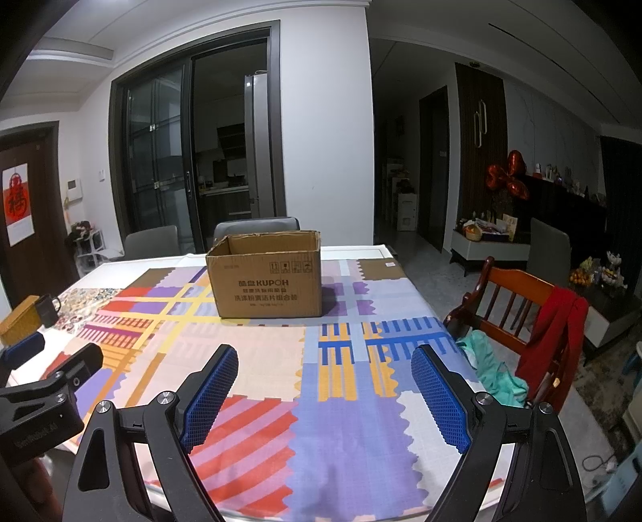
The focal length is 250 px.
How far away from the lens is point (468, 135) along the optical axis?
1.936 m

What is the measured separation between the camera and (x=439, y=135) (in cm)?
253.1

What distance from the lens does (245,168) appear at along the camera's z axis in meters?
3.529

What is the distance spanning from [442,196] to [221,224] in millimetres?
2685

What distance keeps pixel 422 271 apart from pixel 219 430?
7.852 ft

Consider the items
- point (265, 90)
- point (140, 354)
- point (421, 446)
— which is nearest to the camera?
point (421, 446)

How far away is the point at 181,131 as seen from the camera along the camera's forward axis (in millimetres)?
1397

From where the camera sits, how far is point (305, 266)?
1.530 feet

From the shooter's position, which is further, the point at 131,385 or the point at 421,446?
the point at 131,385

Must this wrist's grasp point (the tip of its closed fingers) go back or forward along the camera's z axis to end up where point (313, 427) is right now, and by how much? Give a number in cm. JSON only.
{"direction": "forward", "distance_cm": 15.9}

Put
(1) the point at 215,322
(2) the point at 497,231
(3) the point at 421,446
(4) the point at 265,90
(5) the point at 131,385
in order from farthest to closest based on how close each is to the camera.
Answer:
(2) the point at 497,231 → (4) the point at 265,90 → (1) the point at 215,322 → (5) the point at 131,385 → (3) the point at 421,446

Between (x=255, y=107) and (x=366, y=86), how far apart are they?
2.641 feet

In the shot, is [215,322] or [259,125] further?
[259,125]

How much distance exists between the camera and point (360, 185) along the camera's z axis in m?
1.547

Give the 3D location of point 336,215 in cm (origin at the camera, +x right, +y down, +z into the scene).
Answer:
(8.0, -40.9, 163.9)

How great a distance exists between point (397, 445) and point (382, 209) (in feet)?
13.151

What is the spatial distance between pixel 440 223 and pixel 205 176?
12.084 feet

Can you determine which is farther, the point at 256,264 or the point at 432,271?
the point at 432,271

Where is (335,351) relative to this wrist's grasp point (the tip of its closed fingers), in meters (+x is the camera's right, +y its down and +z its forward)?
(0.018, 0.097, 0.298)

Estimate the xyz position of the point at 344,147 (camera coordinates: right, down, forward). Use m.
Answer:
(0.130, -0.825, 1.437)

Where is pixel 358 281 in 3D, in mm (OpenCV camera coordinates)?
(93, 13, 669)

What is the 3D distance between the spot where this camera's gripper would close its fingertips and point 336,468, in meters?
0.219

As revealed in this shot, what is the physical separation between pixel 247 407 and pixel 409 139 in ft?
13.383

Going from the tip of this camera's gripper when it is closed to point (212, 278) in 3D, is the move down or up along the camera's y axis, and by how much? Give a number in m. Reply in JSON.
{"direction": "up", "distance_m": 0.033}

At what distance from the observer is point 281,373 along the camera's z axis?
0.381 metres

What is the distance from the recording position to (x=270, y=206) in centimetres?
172.3

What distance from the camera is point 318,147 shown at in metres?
1.435
